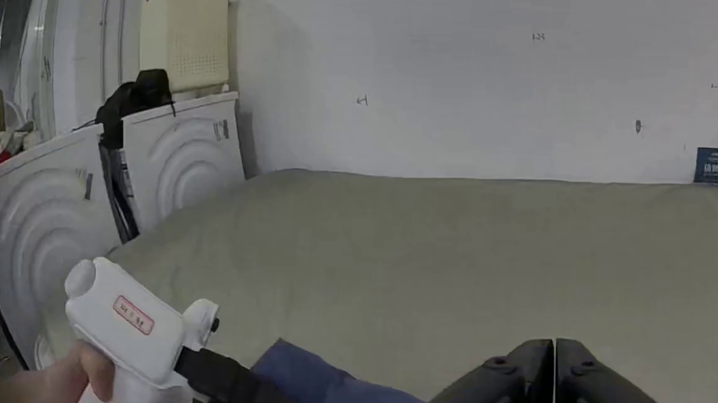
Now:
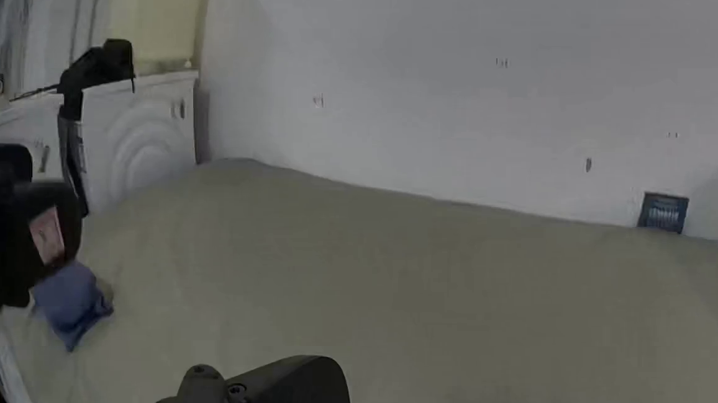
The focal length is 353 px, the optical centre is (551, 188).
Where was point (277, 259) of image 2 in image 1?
[339, 244]
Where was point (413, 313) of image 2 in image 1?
[485, 274]
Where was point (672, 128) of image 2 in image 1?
[714, 81]
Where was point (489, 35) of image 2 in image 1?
[521, 13]
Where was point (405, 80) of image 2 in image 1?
[445, 68]
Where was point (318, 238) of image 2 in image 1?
[378, 222]
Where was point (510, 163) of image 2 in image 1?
[559, 135]
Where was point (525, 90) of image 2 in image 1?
[564, 61]
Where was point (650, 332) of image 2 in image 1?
out of view
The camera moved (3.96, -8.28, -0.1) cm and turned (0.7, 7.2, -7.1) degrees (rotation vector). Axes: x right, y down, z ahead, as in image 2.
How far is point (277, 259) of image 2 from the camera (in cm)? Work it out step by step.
In image 1: (339, 244)
Lens distortion: too large to triangulate
Depth by eye: about 57.1 cm
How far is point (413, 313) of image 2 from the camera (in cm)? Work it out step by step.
In image 1: (485, 274)
Lens distortion: too large to triangulate
Depth by eye: about 54.8 cm
